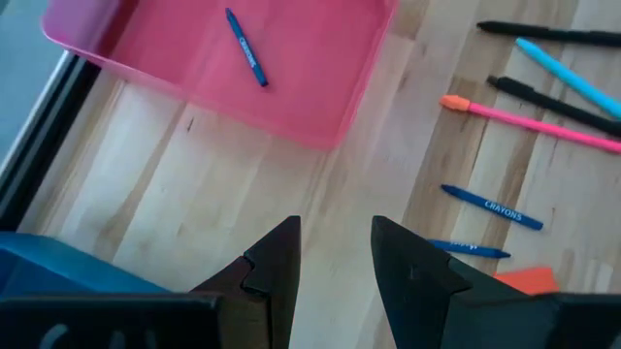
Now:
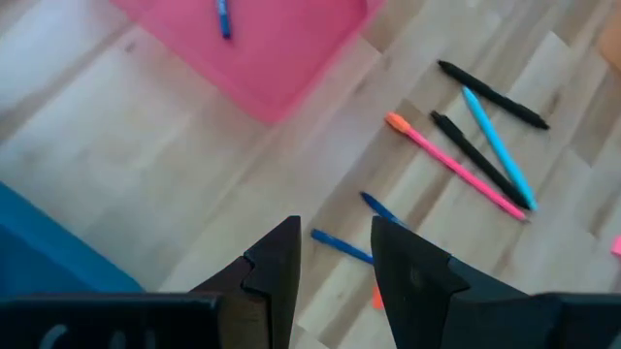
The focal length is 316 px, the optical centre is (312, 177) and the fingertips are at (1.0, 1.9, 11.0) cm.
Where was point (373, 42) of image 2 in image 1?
[401, 33]
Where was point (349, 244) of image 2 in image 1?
[447, 242]
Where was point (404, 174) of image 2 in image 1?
[479, 153]
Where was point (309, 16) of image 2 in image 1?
[331, 36]
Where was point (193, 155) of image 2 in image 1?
[270, 200]
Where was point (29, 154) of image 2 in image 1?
[143, 243]
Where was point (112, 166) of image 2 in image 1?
[206, 231]
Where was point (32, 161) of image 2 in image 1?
[146, 248]
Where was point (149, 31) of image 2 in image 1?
[201, 106]
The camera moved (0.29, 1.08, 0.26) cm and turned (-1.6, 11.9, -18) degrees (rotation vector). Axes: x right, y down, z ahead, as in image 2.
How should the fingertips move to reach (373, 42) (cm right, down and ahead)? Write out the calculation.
In image 1: (401, 33)
Lens distortion: small, but the parallax is too slight for a reliable depth
Estimated depth ≈ 31.0 cm
Right of the camera ≈ 6.0 cm
Down from the camera ≈ -13.4 cm
Offset = (right, down, depth) - fingertips = (6.0, -13.4, 31.0) - (1.0, 1.9, 11.0) = (5.0, -15.3, 20.0) cm
Between the fingers? no
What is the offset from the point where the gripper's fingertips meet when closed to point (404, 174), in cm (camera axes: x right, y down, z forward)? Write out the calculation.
In image 1: (479, 153)
Lens distortion: small
Corrected for the turn = (479, 153) rotated by (1.6, -11.9, 18) degrees = (404, 185)
Disparity in y = 185 - 174 = 11 px
Pixels from centre = 185 - 177 = 8 px
Depth = (focal length * move down - pixels from centre * move ahead) / disparity = (316 * 1.08 - 8 * 0.26) / 11 = (341.28 - 2.08) / 11 = 339.2 / 11 = 30.8 cm
Right of the camera = (x - centre x) * depth / focal length = (404 - 312) * 30.8 / 316 = 9.0 cm
Down from the camera = (y - centre y) * depth / focal length = (174 - 177) * 30.8 / 316 = -0.3 cm
Offset = (right, down, depth) - fingertips = (9.0, -0.3, 30.8) - (1.0, 1.9, 11.0) = (8.0, -2.2, 19.8) cm
Between the fingers? no
